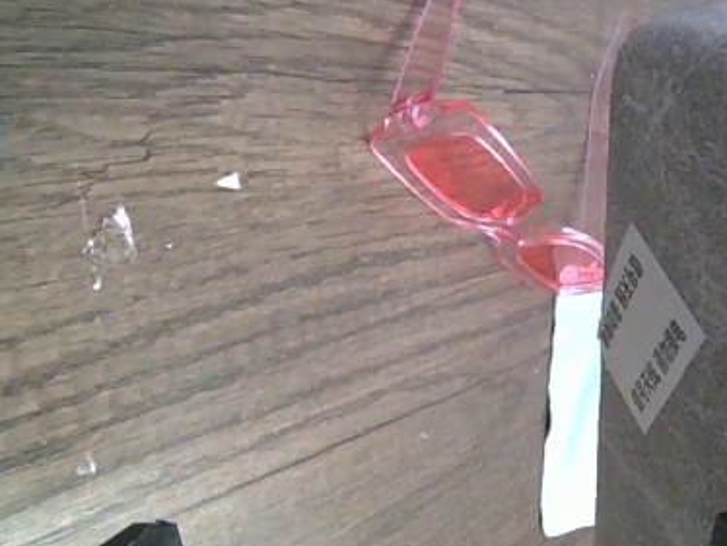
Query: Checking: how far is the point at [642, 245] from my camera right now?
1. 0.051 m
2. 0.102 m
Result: 2. 0.102 m
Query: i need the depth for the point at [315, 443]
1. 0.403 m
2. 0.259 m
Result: 2. 0.259 m
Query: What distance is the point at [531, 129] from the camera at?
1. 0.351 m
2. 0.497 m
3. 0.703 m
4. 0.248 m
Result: 1. 0.351 m
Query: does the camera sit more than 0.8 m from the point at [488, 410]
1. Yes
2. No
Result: 2. No
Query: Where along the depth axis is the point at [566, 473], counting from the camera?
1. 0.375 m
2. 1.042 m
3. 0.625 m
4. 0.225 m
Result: 1. 0.375 m
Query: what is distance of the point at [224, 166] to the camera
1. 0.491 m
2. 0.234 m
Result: 2. 0.234 m
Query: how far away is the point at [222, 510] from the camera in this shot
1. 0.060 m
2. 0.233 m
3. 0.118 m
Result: 2. 0.233 m
